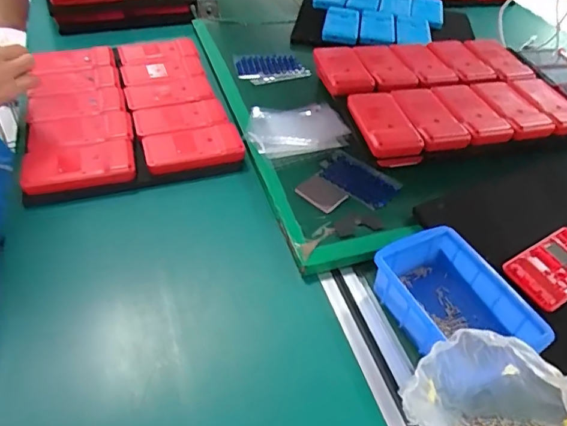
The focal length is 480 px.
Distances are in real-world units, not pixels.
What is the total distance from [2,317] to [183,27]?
1.908 ft

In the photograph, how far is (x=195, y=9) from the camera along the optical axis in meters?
0.901

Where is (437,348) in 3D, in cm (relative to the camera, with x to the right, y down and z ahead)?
(11.4, 10.0, 35.6)

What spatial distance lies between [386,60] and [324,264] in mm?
361

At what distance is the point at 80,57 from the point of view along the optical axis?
742 millimetres

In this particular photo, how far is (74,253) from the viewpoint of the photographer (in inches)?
30.14

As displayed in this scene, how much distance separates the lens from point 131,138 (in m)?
0.607

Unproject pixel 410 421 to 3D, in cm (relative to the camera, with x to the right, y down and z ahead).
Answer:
(8.6, 14.0, 32.7)

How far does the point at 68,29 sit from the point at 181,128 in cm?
40.0

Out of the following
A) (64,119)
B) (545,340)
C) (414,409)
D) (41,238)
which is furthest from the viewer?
(41,238)

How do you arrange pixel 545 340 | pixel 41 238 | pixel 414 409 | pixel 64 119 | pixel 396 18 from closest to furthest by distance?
pixel 414 409, pixel 545 340, pixel 64 119, pixel 41 238, pixel 396 18

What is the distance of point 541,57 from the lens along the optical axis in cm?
86.3

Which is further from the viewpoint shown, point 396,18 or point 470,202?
point 396,18

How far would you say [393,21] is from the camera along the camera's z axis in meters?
0.871

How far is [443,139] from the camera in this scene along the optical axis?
0.569 meters

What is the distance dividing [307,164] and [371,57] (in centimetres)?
22.7

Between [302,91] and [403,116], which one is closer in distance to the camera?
[403,116]

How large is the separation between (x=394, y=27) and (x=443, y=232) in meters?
0.523

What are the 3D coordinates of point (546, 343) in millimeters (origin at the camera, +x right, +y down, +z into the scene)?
(226, 112, 407)

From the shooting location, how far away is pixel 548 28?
43.69 inches

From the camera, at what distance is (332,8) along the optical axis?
35.62 inches

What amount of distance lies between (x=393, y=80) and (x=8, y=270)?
638 mm

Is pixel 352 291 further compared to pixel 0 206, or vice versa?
pixel 0 206
